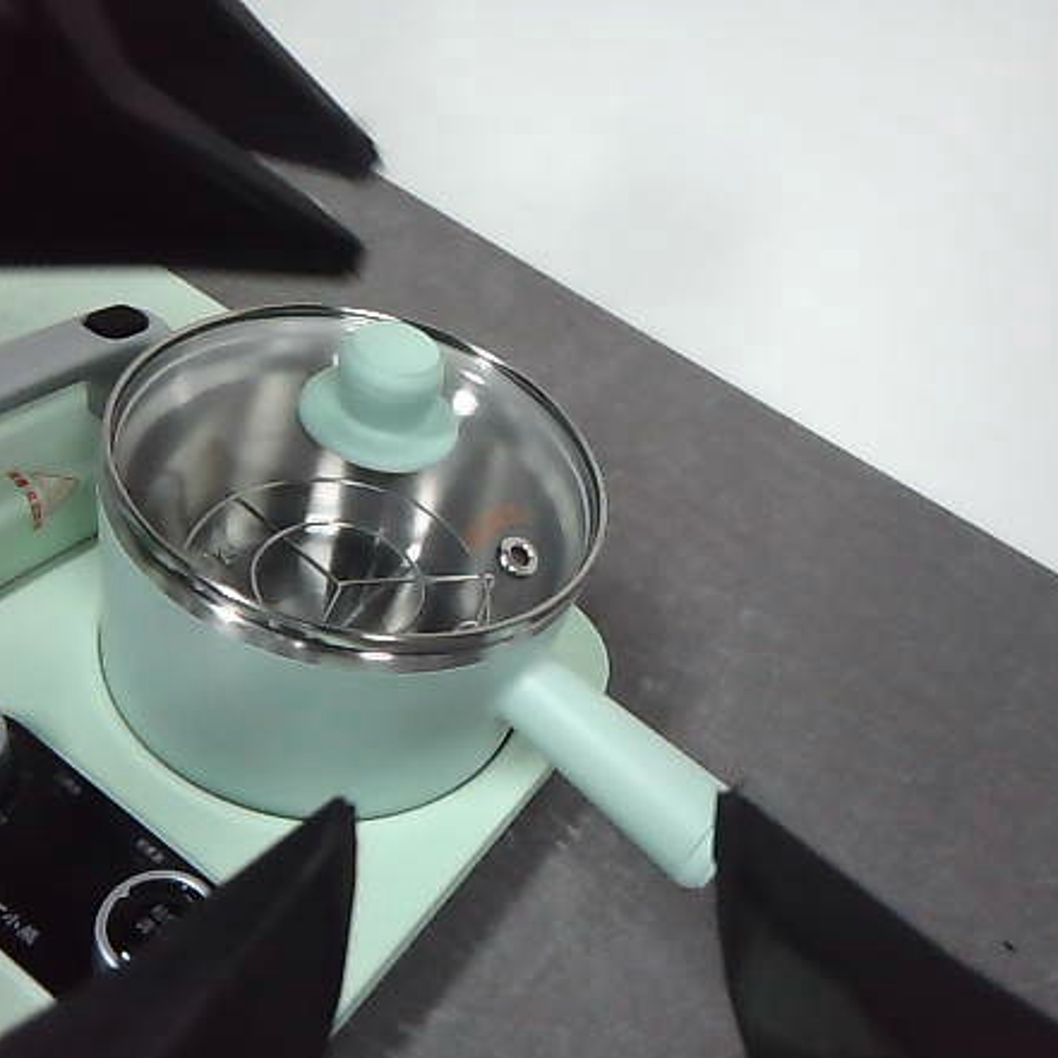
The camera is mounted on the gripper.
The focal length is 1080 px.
Does the mint-green knob surpass 8 cm in width?
A. No
B. Yes
A

How far off is the mint-green knob from whoever took this picture?
A. 64.1 cm
B. 31.4 cm
C. 15.4 cm
B

